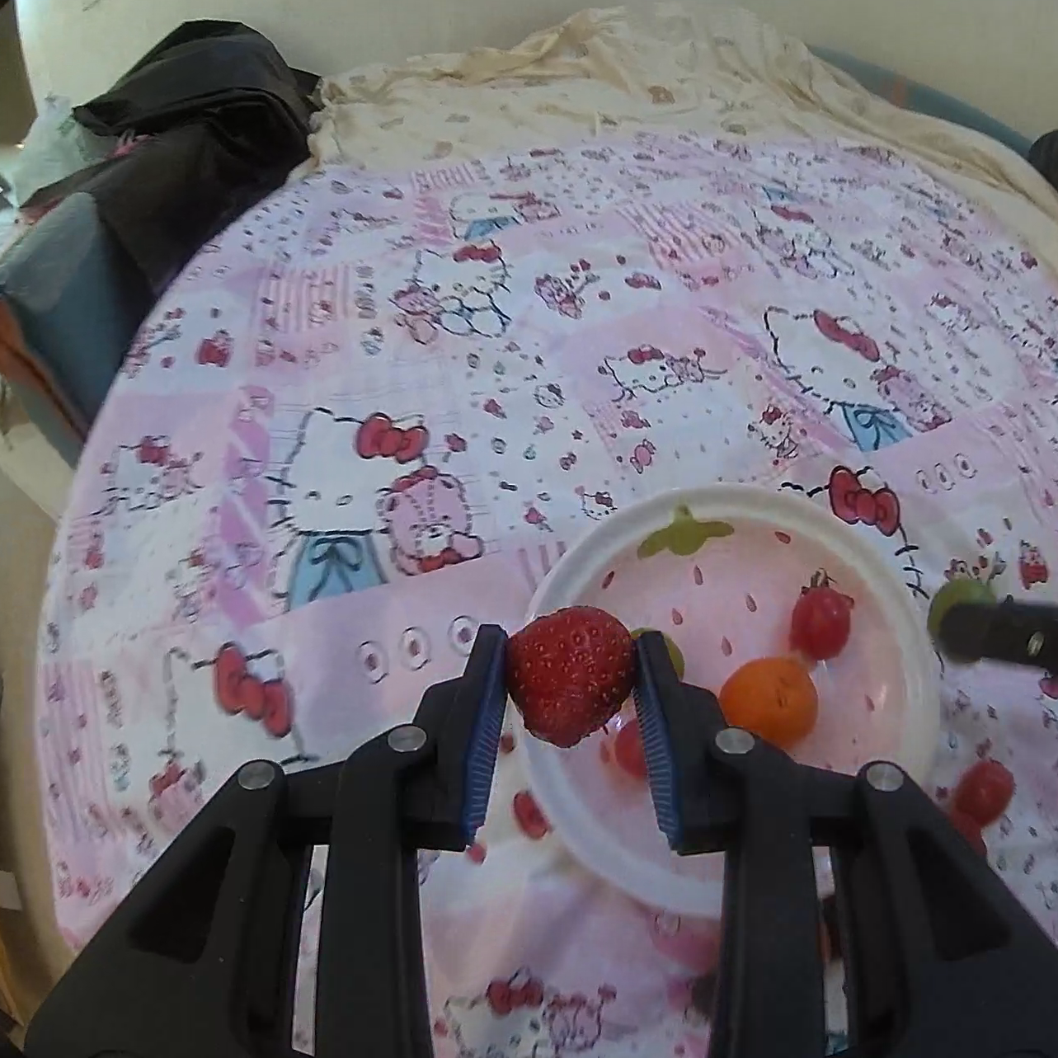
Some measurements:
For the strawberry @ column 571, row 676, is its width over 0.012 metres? yes
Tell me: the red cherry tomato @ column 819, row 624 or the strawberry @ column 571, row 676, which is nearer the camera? The strawberry is the nearer one.
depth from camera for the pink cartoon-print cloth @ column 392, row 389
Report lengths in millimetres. Maybe 292 millimetres.
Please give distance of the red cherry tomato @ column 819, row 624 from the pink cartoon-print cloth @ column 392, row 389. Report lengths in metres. Straight line: 0.269 metres.
